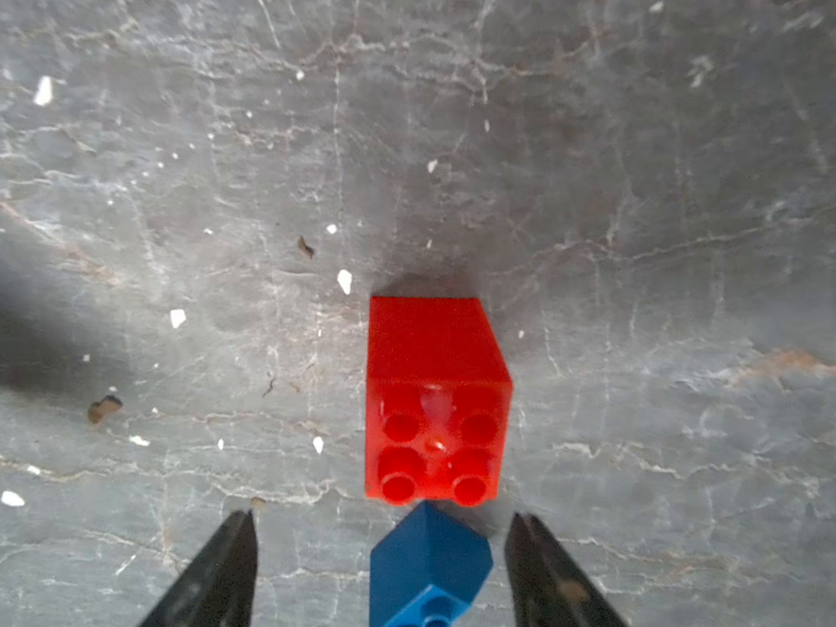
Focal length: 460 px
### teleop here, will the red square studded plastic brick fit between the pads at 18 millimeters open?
No.

